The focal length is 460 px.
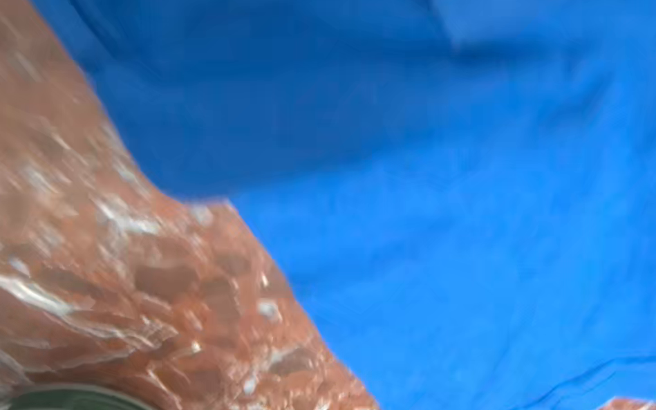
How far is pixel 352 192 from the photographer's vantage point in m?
0.145

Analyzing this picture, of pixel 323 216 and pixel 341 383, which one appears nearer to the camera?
pixel 323 216

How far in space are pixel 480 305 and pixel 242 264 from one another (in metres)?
0.081

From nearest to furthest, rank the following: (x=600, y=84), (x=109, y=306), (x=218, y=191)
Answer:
(x=600, y=84) → (x=218, y=191) → (x=109, y=306)

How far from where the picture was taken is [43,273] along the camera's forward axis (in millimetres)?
170

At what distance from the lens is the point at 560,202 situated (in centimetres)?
13.7

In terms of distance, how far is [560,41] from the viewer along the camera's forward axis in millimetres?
116

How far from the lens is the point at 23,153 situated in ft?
0.499

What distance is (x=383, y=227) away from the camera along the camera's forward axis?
14.9 centimetres

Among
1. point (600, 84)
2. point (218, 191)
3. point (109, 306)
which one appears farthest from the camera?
point (109, 306)

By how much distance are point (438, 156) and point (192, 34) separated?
70mm

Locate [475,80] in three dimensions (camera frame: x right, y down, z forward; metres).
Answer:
(0.041, -0.032, 0.124)

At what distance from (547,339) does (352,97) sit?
0.111 metres

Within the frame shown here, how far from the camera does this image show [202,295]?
0.553ft

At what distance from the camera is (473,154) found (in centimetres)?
13.4

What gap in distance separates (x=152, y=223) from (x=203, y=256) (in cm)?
1.7

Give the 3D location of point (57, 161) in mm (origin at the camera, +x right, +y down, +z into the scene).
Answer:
(-71, -11, 152)

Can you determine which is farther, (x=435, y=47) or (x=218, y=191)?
(x=218, y=191)

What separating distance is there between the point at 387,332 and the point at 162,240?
7.8 cm

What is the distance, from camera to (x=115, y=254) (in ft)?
0.540

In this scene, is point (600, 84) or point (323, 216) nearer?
point (600, 84)

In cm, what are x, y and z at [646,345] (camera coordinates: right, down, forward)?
(12.0, 5.0, 15.3)

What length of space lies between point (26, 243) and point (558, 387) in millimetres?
188
